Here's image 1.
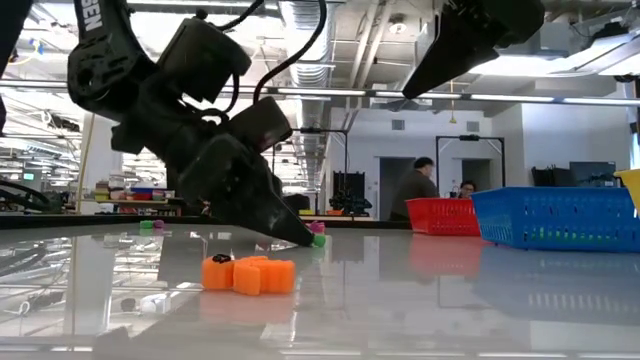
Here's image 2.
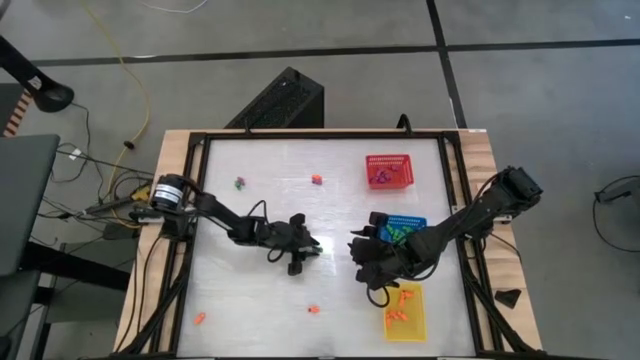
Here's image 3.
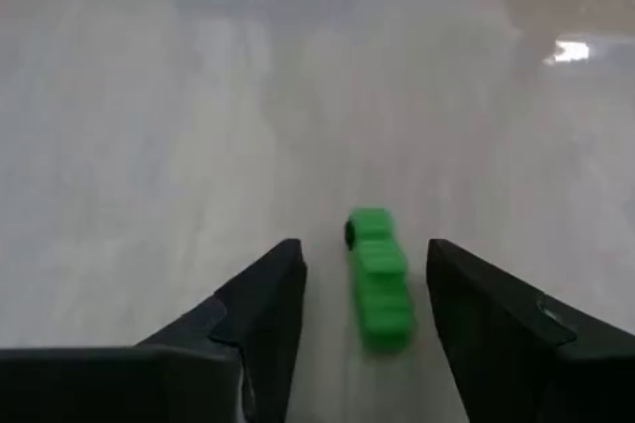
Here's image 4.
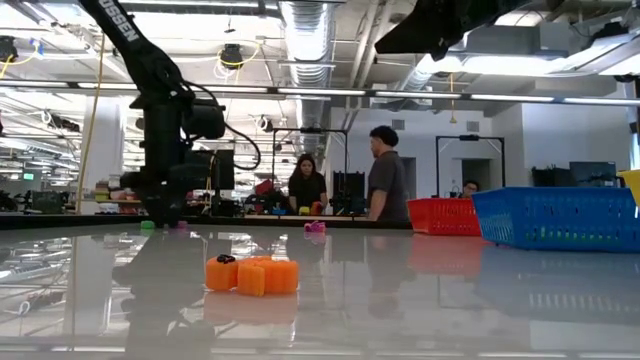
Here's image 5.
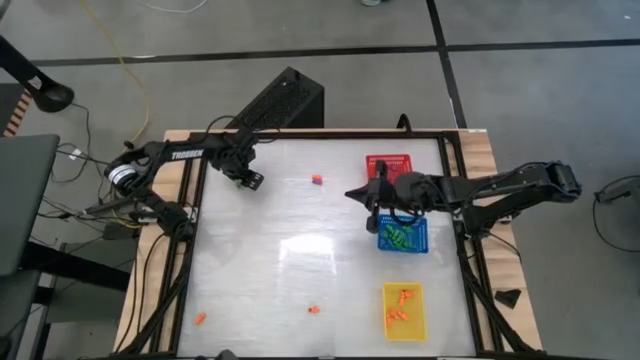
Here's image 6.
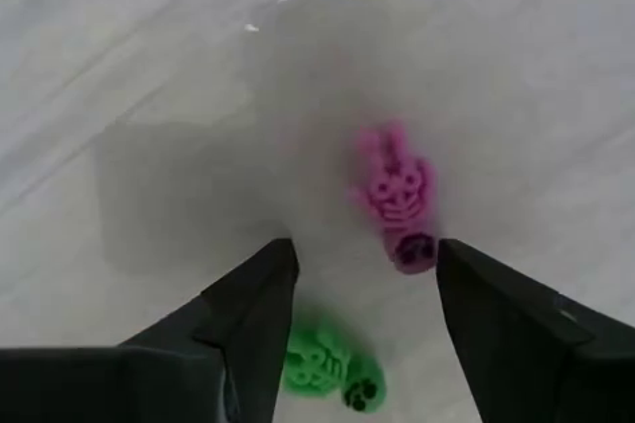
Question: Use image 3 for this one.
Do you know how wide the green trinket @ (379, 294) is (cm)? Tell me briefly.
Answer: Maybe 1.3 cm.

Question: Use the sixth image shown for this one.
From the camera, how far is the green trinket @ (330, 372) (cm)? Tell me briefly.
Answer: Somewhere near 10.5 cm.

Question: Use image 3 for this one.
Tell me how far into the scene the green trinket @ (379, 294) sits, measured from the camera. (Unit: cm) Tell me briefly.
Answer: About 10.3 cm from the camera.

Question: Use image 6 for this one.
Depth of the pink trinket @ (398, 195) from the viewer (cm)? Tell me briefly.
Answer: 9.9 cm.

